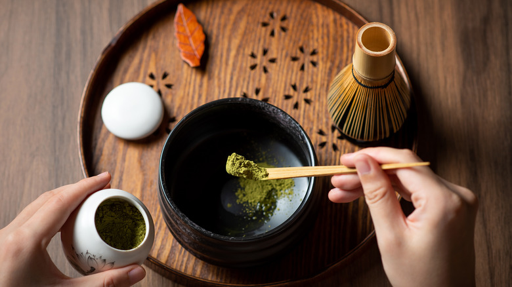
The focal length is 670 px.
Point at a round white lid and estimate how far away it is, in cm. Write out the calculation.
Position in the image: (132, 111)
Endpoints: (101, 115), (163, 106)
Size in pixels = sqrt((163 - 101)**2 + (115 - 106)**2) = 63 px
Physical size ~ 5.4 cm
Depth = focal length * physical size / size in pixels = 670 * 5.4 / 63 = 57.4 cm
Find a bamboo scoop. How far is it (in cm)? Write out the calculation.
Position in the image: (295, 172)
Endpoints: (226, 170), (428, 162)
Size in pixels = sqrt((428 - 226)**2 + (170 - 162)**2) = 202 px
Physical size ~ 15.5 cm
Depth = focal length * physical size / size in pixels = 670 * 15.5 / 202 = 51.4 cm
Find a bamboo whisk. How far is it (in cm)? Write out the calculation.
Position in the image: (369, 88)
Endpoints: (363, 140), (379, 23)
Size in pixels = sqrt((379 - 363)**2 + (140 - 23)**2) = 118 px
Physical size ~ 9.4 cm
Depth = focal length * physical size / size in pixels = 670 * 9.4 / 118 = 53.4 cm
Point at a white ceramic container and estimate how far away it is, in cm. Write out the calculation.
Position in the image: (92, 242)
Endpoints: (62, 248), (152, 221)
Size in pixels = sqrt((152 - 62)**2 + (248 - 221)**2) = 94 px
Physical size ~ 6.5 cm
Depth = focal length * physical size / size in pixels = 670 * 6.5 / 94 = 46.3 cm
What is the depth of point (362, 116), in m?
0.55
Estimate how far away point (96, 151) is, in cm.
58.7
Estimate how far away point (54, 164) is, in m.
0.62
